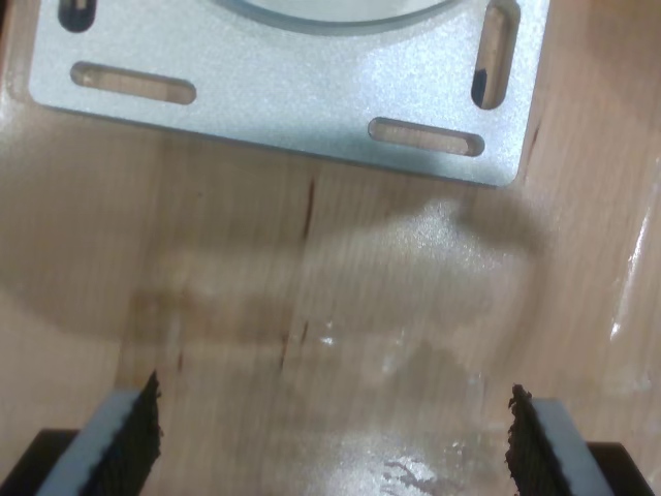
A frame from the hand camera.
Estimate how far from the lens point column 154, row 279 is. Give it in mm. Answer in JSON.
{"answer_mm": 171}
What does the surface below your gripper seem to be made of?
It seems to be made of wood, with a glossy finish.
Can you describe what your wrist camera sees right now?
I see a shiny wooden surface with some dark streaks, scuffs and reflections. A flat metallic plate with rounded slots and part of a round feature lies at the top of the view. The two fingers of my gripper show at the bottom corners.
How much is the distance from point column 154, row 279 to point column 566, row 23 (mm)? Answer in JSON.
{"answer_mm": 132}
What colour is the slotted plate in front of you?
The slotted plate is silver-grey.
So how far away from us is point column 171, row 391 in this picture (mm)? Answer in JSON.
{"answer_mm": 174}
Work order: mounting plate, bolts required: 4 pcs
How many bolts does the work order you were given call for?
4 pcs
